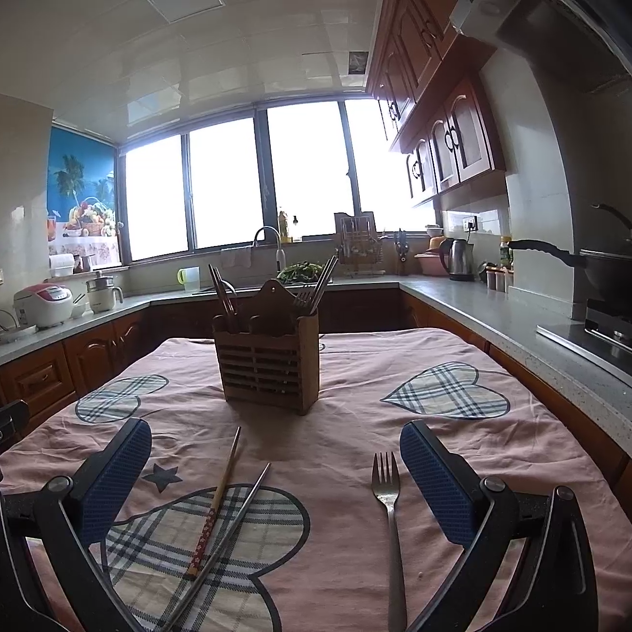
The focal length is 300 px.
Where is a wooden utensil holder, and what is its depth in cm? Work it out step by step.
Position in the image: (263, 369)
Edges: (219, 365), (319, 363)
Size in the image = sqrt((319 - 219)^2 + (365 - 363)^2) = 100 px
Real size ≈ 15.5 cm
Depth = focal length * real size / size in the image = 300 * 15.5 / 100 = 46.5 cm
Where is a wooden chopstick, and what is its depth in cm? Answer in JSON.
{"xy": [195, 562], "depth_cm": 18.1}
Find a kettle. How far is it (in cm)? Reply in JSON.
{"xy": [457, 251], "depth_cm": 132.9}
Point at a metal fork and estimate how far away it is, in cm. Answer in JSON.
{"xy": [384, 485], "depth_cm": 24.9}
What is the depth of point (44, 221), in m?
1.376
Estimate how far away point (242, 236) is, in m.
2.267
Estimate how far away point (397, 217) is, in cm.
199.1
